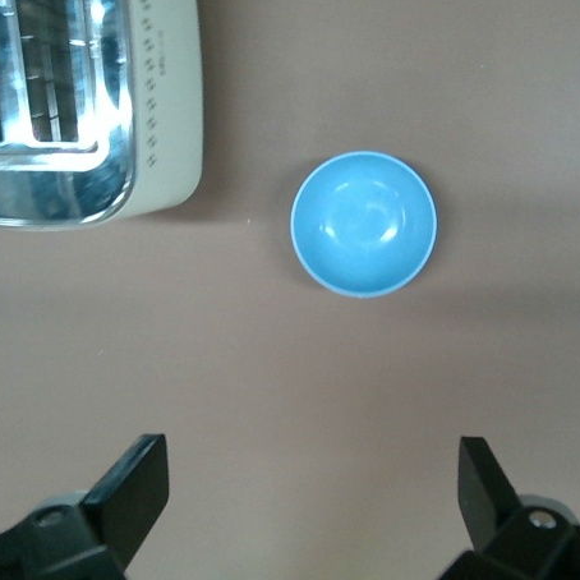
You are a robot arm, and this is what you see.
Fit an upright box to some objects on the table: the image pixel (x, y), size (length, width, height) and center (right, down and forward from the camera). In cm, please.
1. blue bowl: [364, 224]; [13.5, 13.5, 4.2]; [7.2, -6.6, 48.5] cm

